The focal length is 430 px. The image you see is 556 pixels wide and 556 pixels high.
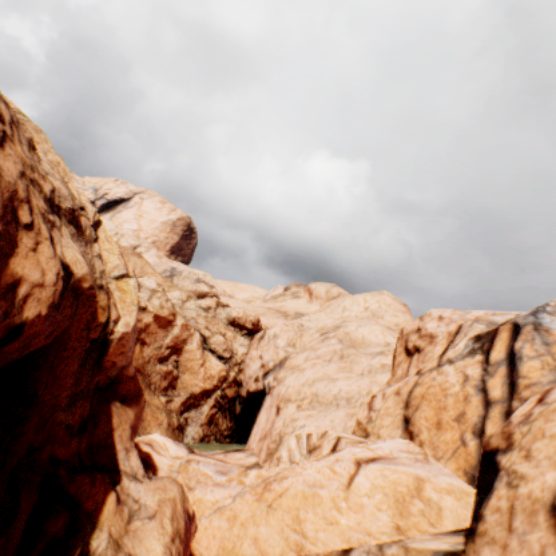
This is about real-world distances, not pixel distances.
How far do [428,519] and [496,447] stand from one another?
557cm

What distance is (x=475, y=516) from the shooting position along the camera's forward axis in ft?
26.8

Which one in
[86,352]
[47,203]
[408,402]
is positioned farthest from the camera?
[408,402]

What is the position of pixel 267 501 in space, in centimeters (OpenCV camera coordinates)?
(-29, 746, 1571)

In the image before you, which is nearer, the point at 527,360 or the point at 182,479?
the point at 527,360

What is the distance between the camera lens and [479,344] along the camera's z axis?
17.7m

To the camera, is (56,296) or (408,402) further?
(408,402)

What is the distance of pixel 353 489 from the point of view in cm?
1497

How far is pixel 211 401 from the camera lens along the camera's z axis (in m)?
33.2

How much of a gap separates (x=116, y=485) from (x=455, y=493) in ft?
32.1

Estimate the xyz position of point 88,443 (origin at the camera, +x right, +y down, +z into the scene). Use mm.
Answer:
(-5097, 4367, 12548)

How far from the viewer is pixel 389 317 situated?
120ft

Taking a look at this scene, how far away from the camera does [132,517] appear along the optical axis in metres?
11.6

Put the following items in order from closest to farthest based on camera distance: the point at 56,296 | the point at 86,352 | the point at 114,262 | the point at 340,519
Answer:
the point at 56,296
the point at 86,352
the point at 340,519
the point at 114,262

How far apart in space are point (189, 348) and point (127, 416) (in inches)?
717

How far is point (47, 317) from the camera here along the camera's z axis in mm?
7402

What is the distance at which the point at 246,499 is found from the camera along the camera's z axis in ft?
53.8

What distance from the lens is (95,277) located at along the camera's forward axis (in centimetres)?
1273

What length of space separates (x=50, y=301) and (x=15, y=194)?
1897 millimetres

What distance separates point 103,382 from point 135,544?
15.0ft

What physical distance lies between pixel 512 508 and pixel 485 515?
2.26ft

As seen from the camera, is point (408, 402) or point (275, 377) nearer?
point (408, 402)

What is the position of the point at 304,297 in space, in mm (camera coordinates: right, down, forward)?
(3708, 2348, 59700)
